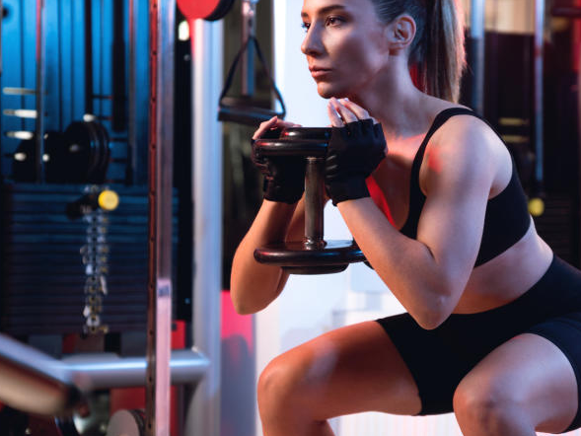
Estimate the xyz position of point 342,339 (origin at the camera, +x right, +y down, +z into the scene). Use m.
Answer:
(0.11, 0.25, 1.89)

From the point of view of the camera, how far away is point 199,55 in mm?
2893

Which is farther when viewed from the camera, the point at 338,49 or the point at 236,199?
the point at 236,199

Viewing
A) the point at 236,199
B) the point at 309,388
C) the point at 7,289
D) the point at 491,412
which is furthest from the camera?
the point at 236,199

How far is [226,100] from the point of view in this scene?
99.8 inches

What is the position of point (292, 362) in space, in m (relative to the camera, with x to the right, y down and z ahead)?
(0.00, 0.29, 1.84)

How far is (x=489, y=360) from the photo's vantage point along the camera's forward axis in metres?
1.62

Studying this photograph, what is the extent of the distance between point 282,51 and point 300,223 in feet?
4.05

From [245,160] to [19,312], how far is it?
3.36ft

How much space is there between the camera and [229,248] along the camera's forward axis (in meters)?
3.31

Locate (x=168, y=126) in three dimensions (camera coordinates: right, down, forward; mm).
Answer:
(-296, -220, 2182)

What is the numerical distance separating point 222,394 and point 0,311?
36.2 inches

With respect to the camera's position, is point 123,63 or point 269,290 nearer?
point 269,290

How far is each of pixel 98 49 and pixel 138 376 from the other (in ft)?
3.46

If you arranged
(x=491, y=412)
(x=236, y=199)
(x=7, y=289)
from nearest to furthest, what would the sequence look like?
(x=491, y=412) → (x=7, y=289) → (x=236, y=199)

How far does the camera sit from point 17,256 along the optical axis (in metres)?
2.59

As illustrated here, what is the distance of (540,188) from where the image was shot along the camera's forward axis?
301cm

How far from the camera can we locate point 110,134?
2906 mm

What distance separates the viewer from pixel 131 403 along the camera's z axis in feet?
10.6

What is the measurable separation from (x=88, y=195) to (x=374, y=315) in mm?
995

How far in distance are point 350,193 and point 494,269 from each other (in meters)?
0.38

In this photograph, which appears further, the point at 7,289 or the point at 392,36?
the point at 7,289

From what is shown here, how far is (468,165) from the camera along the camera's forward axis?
1.58m
